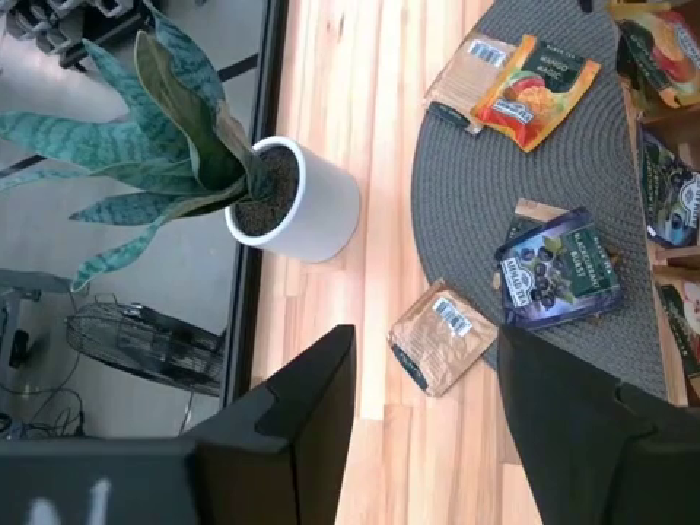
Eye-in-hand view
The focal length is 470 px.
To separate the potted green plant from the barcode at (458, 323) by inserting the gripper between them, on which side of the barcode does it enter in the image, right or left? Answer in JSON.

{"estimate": "left"}

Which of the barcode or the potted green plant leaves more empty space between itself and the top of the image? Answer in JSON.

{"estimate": "the barcode"}

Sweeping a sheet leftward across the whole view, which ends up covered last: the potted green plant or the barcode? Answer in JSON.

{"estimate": "the potted green plant"}

